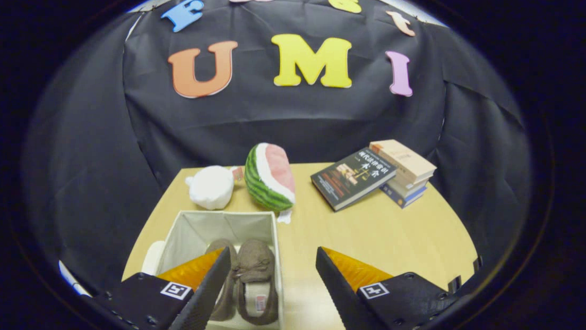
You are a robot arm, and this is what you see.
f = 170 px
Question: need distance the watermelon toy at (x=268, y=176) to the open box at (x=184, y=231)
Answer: 26.4 cm

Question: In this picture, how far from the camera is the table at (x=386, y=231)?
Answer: 40.7 cm

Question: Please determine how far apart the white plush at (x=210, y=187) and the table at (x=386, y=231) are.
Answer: 52.9 cm

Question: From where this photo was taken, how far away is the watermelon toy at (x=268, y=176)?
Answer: 44.6 cm

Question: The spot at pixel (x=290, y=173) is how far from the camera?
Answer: 51.2 cm

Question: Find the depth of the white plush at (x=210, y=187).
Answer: 44.2 cm

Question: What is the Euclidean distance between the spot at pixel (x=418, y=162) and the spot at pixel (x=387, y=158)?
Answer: 13.7 cm

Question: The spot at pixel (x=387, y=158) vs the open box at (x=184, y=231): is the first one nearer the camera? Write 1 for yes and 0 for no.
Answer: 0

